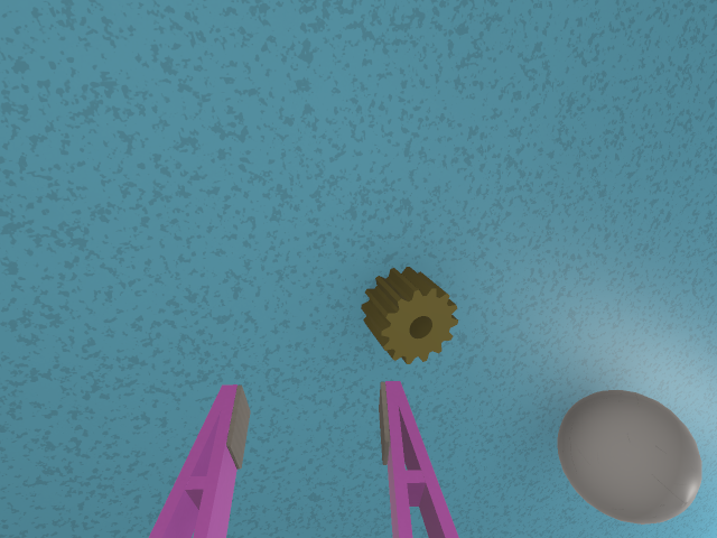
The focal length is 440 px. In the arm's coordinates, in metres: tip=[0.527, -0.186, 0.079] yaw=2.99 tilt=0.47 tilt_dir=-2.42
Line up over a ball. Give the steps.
Ball: at (630, 456)
Where the gripper would land: (278, 310)
Gap right in the image ~ 0.150 m
Gap up in the image ~ -0.080 m
Image right, in the arm's axes = (cos(yaw), sin(yaw)) = (cos(2.99), sin(2.99)) = (-0.989, 0.151)
Image up, in the arm's axes = (-sin(yaw), cos(yaw)) = (-0.151, -0.989)
Move = gap right * image right + gap up * image up = 0.150 * (-0.989, 0.151) + (-0.080) * (-0.151, -0.989) = (-0.136, 0.102) m
Goal = tip + move = (0.527, -0.186) + (-0.136, 0.102) = (0.391, -0.084) m
Length of the move = sqrt((-0.136)**2 + 0.102**2) = 0.170 m
Lined up before the move (within 0.02 m)? 0.170 >= 0.02, so no
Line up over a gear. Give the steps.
Gear: at (402, 308)
Where the gripper would land: (278, 310)
Gap right in the image ~ 0.042 m
Gap up in the image ~ 0.004 m
Image right, in the arm's axes = (cos(yaw), sin(yaw)) = (cos(2.99), sin(2.99)) = (-0.989, 0.151)
Image up, in the arm's axes = (-sin(yaw), cos(yaw)) = (-0.151, -0.989)
Move = gap right * image right + gap up * image up = 0.042 * (-0.989, 0.151) + 0.004 * (-0.151, -0.989) = (-0.042, 0.002) m
Goal = tip + move = (0.527, -0.186) + (-0.042, 0.002) = (0.485, -0.184) m
Length of the move = sqrt((-0.042)**2 + 0.002**2) = 0.042 m
Lined up before the move (within 0.02 m)? 0.042 >= 0.02, so no
